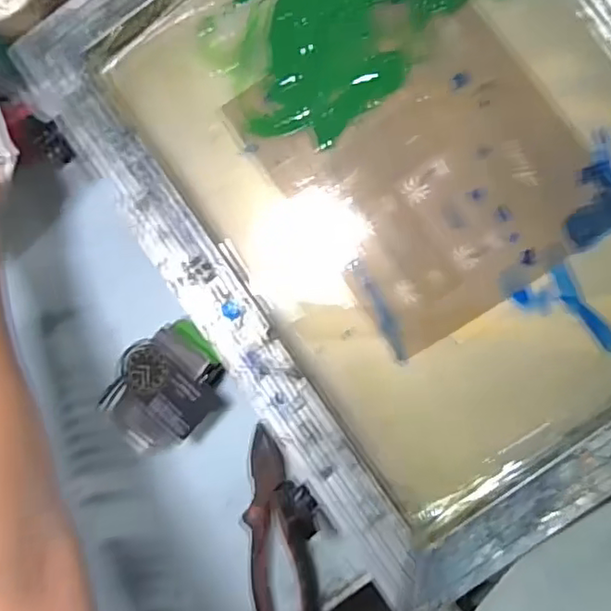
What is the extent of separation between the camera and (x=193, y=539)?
579mm

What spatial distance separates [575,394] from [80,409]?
43.9cm

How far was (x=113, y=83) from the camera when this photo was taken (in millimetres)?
461

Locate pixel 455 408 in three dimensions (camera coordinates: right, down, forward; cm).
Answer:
(10.9, 7.2, 42.5)

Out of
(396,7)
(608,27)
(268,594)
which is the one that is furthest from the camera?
(268,594)

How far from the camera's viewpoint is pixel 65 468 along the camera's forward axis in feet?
1.920

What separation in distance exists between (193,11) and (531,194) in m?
0.286

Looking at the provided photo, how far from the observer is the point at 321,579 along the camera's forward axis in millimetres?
553

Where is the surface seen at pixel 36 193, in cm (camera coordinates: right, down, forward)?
(-25.8, -11.1, 59.7)

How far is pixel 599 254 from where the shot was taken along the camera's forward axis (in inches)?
15.90

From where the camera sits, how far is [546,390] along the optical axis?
414mm

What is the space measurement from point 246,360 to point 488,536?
0.201 metres

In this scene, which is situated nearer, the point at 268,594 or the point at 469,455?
the point at 469,455

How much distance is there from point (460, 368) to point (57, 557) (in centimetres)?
27.0

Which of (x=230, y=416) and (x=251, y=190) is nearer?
(x=251, y=190)

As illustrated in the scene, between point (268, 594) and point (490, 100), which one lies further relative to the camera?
point (268, 594)

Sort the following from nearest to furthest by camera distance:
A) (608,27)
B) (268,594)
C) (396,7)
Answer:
(608,27) → (396,7) → (268,594)

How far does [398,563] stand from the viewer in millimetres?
409

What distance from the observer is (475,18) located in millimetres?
411

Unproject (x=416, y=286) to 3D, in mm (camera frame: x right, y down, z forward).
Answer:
(82, -15, 428)

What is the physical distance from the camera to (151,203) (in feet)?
1.425

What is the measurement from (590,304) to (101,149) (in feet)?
1.202

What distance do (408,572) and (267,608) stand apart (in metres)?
0.180
